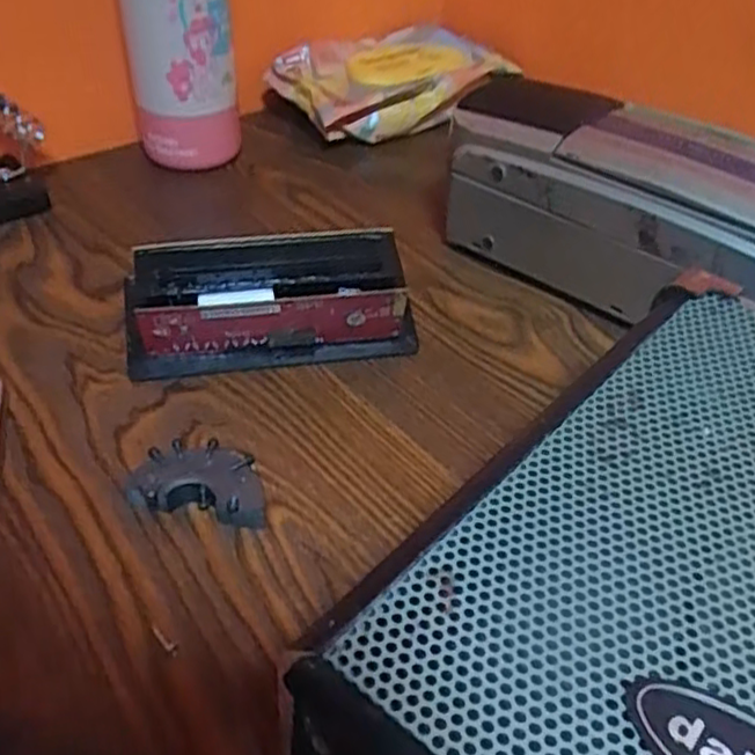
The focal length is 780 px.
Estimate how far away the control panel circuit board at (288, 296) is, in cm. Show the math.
Edges: (125, 317), (408, 294)
Physical size: about 14.9 cm
Apparent size = sqrt((408 - 125)^2 + (317 - 294)^2) = 284 px
Distance from the camera = focal length * physical size / apparent size = 780 * 14.9 / 284 = 40.9 cm
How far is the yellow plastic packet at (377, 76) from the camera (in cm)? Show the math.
Edges: (287, 100), (514, 63)
Physical size: about 18.0 cm
Apparent size = sqrt((514 - 287)^2 + (100 - 63)^2) = 230 px
Distance from the camera = focal length * physical size / apparent size = 780 * 18.0 / 230 = 61.0 cm
